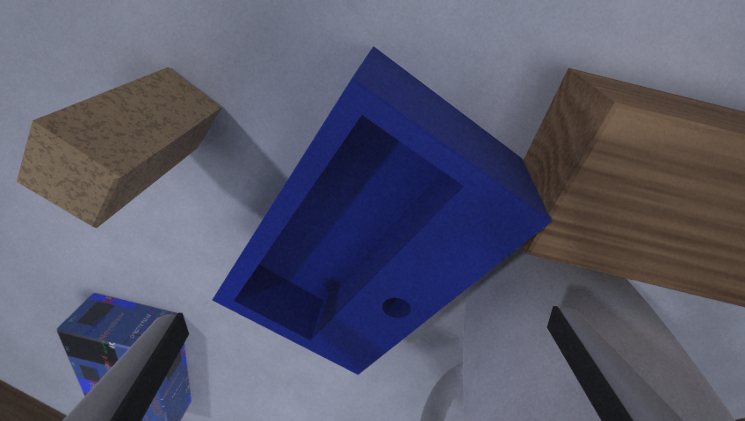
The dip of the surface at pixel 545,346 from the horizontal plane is 88 degrees.
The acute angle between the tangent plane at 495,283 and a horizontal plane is 83 degrees.
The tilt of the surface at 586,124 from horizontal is 90 degrees.
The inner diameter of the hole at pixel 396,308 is 1.0 cm.
